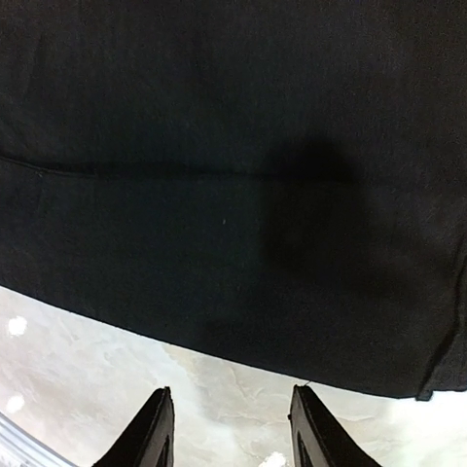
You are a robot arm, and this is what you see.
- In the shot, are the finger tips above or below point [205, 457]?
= above
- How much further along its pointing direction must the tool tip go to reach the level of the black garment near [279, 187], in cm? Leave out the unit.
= 6
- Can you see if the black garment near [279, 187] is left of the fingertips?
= no
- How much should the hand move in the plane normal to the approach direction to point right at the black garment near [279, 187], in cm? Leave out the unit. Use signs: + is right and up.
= 2, 5
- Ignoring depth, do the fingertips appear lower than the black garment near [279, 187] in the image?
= yes
